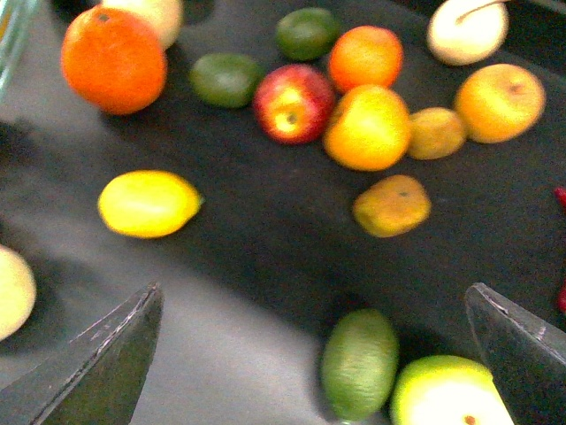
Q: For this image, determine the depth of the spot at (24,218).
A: 13.0 inches
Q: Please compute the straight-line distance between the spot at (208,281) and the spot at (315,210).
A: 4.8 inches
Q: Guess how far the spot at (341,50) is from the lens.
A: 14.2 inches
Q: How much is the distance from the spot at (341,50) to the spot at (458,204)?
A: 7.9 inches
